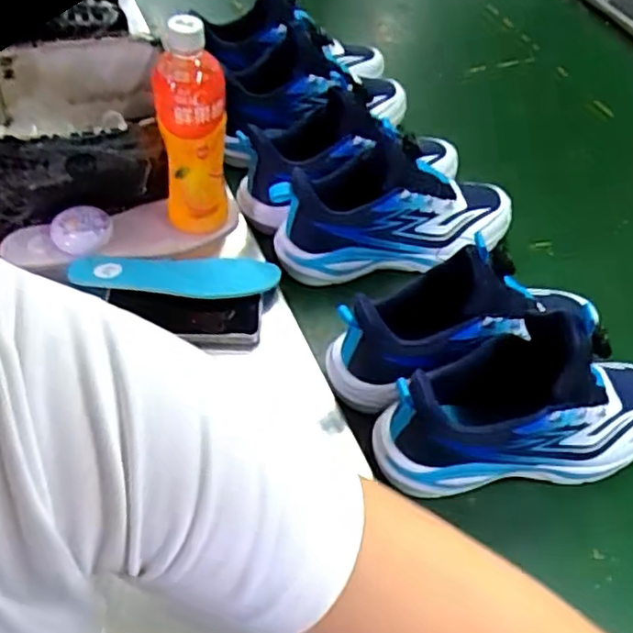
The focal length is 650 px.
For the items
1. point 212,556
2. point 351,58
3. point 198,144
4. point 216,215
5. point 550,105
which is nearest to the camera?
point 212,556

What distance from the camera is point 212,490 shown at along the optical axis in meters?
0.223

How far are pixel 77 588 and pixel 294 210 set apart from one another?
0.489 m

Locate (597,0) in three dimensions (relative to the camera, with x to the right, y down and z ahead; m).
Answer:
(0.492, -0.553, 1.143)

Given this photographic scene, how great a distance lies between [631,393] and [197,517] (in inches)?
20.09

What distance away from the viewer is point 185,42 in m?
0.566

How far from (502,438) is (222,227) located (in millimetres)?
350

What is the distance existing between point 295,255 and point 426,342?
0.193 meters

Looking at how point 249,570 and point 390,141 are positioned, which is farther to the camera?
point 390,141

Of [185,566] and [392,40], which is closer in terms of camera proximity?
[185,566]

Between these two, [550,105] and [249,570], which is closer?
[249,570]

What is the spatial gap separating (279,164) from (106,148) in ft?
0.568

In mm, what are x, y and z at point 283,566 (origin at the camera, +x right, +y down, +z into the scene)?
(-12, 91, 234)

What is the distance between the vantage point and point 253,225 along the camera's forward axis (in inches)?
29.05

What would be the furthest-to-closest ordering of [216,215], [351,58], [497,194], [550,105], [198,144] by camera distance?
1. [550,105]
2. [351,58]
3. [497,194]
4. [216,215]
5. [198,144]

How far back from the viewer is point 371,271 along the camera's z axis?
704mm

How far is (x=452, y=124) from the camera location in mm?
1282

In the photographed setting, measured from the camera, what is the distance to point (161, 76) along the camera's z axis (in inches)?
22.86

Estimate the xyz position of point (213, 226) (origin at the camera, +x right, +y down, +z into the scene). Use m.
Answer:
(-0.107, -0.094, 0.671)

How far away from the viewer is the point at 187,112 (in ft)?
1.875

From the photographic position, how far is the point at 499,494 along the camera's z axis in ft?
1.866

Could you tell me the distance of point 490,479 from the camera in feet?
1.816

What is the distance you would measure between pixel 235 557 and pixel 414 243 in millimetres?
518
